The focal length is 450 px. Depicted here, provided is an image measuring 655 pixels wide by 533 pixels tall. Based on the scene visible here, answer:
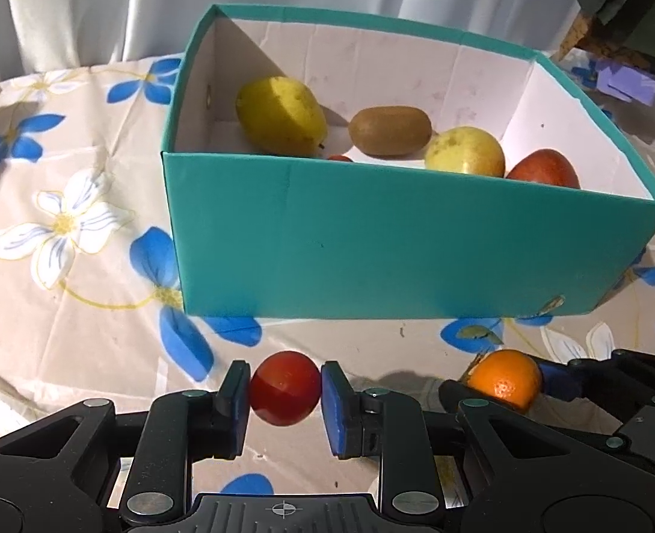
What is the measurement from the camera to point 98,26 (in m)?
0.395

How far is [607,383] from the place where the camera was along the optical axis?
0.593ft

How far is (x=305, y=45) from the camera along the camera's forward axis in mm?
327

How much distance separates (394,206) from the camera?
191mm

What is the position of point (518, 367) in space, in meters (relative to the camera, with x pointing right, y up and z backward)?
(0.097, -0.050, -0.209)

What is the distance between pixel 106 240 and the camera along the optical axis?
0.864ft

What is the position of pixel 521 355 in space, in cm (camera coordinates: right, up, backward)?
(10.2, -4.6, -21.6)

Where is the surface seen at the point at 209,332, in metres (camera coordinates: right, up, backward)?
(-0.064, -0.036, -0.239)

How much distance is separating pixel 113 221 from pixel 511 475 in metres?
0.275

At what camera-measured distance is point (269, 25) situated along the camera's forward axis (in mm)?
311

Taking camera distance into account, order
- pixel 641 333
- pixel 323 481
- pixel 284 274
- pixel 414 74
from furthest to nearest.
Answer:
pixel 414 74, pixel 641 333, pixel 284 274, pixel 323 481

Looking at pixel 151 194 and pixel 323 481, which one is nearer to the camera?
pixel 323 481

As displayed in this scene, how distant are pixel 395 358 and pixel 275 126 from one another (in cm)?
18.3

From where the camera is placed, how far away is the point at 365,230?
202mm

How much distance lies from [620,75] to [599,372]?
1.526 feet

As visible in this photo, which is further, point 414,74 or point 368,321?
point 414,74

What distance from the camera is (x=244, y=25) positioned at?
30.7cm

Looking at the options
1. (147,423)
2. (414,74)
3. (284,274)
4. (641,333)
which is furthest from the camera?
(414,74)

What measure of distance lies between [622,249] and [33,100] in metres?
0.525

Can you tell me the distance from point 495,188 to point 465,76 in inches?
8.88

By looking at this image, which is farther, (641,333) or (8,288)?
(641,333)

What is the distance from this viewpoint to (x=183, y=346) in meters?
0.229

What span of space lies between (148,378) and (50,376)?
0.056 m
